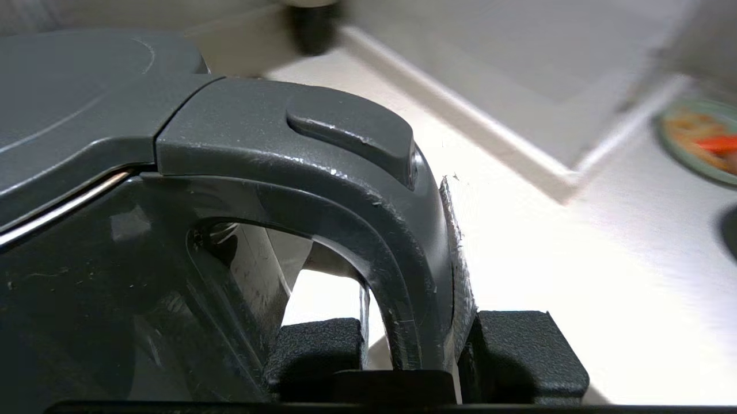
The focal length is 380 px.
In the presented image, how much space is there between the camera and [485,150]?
558mm

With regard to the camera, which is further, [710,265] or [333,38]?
[333,38]

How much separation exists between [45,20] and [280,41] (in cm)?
33.8

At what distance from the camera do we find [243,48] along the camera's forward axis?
0.659 metres

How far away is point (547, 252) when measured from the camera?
0.452 meters

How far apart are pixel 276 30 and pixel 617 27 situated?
54.8 centimetres

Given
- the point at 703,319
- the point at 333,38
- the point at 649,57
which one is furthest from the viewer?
the point at 333,38

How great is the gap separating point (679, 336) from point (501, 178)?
0.876 ft

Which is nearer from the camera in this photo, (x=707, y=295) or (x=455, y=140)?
(x=707, y=295)

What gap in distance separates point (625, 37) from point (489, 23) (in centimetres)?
19.0

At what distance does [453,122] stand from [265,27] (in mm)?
384

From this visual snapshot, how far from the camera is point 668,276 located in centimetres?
44.0

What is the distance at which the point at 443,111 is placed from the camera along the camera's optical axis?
0.590m

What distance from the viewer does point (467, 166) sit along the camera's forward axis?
536mm

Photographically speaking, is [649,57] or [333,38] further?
[333,38]

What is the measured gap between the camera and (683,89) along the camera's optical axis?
56.5 centimetres

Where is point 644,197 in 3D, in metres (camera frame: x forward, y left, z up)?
(0.520, -0.384, 0.021)

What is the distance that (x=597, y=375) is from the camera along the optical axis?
36.4cm

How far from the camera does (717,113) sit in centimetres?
58.2

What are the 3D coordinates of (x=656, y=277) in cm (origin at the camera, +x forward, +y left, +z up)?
(43.9, -34.0, -7.8)

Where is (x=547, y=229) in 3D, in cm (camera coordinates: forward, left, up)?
(47.4, -22.5, -2.2)

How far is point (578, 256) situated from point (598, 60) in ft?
1.007

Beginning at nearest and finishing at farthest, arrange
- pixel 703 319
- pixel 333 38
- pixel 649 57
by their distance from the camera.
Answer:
pixel 703 319
pixel 649 57
pixel 333 38
